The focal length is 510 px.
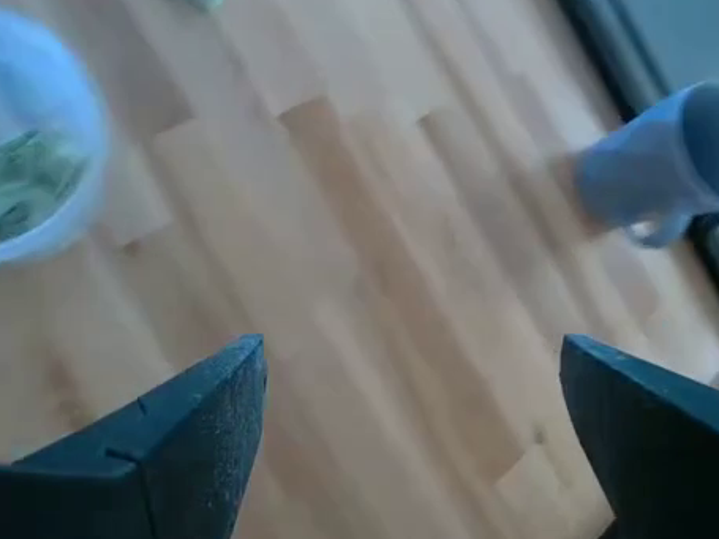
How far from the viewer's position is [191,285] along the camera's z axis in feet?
0.99

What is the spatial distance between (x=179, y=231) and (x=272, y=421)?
12.5 centimetres

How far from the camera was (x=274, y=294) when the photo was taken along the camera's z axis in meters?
0.32

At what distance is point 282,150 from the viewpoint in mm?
334

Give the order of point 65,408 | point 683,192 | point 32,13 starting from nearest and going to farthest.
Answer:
point 65,408 < point 32,13 < point 683,192

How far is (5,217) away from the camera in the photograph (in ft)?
0.81

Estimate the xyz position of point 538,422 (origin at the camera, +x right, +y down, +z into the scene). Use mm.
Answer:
(131, 112, 372)

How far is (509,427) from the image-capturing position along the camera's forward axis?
1.191ft

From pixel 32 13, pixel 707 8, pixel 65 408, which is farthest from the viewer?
pixel 707 8

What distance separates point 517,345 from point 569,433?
79mm

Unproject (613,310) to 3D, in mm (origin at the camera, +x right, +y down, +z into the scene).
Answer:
(207, 33, 412)

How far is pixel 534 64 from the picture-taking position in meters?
0.42

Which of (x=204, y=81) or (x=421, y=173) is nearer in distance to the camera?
(x=204, y=81)

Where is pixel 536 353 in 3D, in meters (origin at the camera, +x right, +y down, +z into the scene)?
(0.132, 0.062, 0.380)

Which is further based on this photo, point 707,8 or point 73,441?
point 707,8

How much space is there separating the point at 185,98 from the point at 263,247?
103 millimetres

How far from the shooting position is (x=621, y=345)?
1.344 ft

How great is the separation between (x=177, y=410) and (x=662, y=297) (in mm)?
460

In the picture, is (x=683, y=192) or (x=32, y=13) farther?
(x=683, y=192)

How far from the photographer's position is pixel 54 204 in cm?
25.6

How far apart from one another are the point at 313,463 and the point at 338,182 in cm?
17.9

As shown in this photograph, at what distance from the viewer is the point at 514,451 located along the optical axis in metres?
0.36

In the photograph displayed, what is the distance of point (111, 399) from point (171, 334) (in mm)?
45
